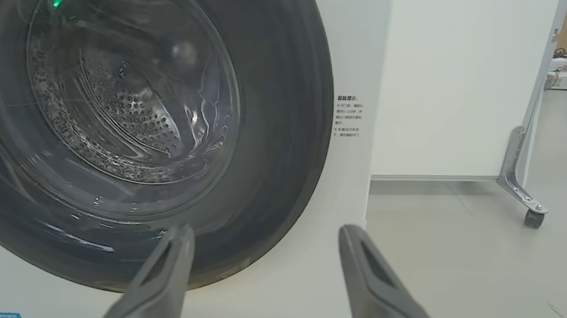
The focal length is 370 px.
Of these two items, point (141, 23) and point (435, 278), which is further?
point (435, 278)

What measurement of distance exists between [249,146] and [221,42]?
0.353 ft

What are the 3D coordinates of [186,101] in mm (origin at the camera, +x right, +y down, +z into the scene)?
(-116, -68, 453)

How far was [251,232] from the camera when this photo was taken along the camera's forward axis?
0.431m

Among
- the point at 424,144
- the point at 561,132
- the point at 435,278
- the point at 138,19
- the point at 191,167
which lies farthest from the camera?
the point at 561,132

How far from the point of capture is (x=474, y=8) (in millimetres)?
1020

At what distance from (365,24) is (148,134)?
279 millimetres

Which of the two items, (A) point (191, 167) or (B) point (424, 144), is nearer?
(A) point (191, 167)

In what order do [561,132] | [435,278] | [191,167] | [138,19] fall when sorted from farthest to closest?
[561,132], [435,278], [191,167], [138,19]

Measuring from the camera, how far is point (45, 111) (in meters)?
0.462

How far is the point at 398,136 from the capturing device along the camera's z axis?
1137 millimetres

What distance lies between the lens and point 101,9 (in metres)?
0.418

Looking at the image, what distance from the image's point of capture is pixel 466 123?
3.715ft

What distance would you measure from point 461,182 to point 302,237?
1035 millimetres

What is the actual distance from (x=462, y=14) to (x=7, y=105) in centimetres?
100.4

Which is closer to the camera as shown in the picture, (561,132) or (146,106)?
(146,106)

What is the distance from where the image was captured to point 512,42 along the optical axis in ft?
3.460

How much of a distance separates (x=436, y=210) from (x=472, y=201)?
0.482 ft

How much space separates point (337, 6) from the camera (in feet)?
1.290

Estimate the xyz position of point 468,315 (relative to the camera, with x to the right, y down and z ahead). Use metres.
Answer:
(0.380, 0.319, 0.753)

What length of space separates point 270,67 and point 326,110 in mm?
68

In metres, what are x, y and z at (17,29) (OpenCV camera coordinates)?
(-0.293, -0.143, 0.412)

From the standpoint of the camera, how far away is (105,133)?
47.7 cm
